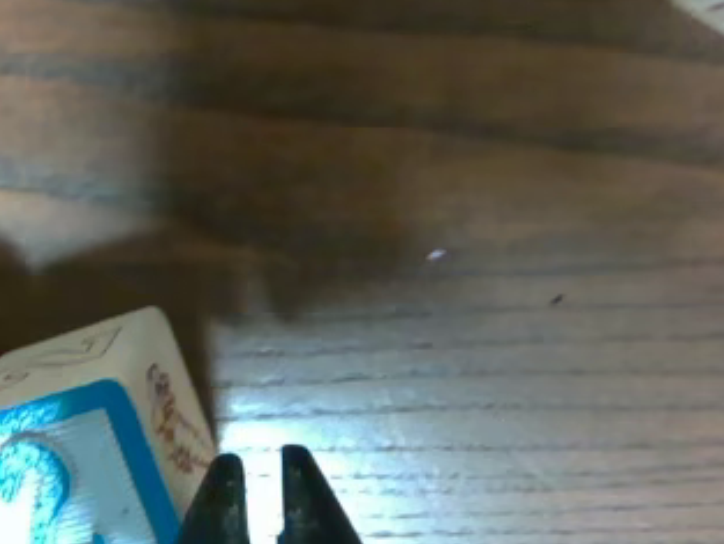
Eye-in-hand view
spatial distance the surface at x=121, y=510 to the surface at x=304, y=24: 7.1cm
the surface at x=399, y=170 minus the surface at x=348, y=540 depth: 4.2cm
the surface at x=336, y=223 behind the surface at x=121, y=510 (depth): 2.6cm
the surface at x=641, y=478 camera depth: 12.9cm
